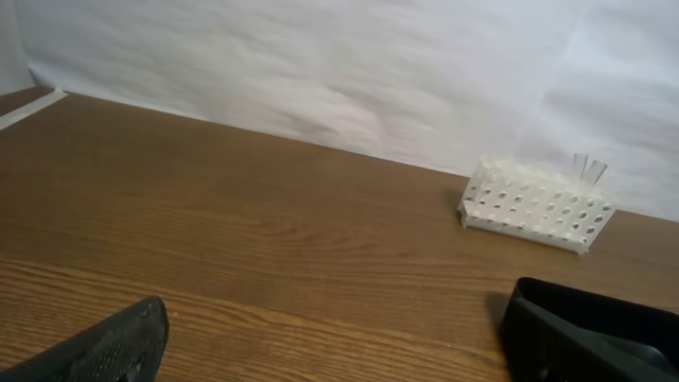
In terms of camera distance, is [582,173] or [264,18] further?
[582,173]

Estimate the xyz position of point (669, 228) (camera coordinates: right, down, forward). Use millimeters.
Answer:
(611, 67, 617)

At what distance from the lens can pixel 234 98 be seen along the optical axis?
610 millimetres

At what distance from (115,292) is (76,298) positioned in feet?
0.088

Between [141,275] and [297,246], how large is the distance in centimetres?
15.5

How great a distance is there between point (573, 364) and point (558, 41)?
615 millimetres

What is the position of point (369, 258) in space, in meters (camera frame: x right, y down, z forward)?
(0.043, 0.076, 0.392)

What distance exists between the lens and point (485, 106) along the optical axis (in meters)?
0.582

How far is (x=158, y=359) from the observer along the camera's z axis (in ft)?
0.312

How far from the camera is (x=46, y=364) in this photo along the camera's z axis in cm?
6.3

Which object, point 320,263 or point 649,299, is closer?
point 320,263

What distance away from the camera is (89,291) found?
28.7 centimetres

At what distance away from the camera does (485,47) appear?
539mm

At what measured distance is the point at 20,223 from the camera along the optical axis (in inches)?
13.26

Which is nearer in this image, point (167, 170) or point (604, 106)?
point (167, 170)

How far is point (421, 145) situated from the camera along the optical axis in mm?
625

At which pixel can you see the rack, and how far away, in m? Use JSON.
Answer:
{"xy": [537, 202], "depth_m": 0.459}

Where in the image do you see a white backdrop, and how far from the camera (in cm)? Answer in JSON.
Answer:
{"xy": [318, 73], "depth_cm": 57.8}

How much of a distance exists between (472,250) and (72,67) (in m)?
0.734
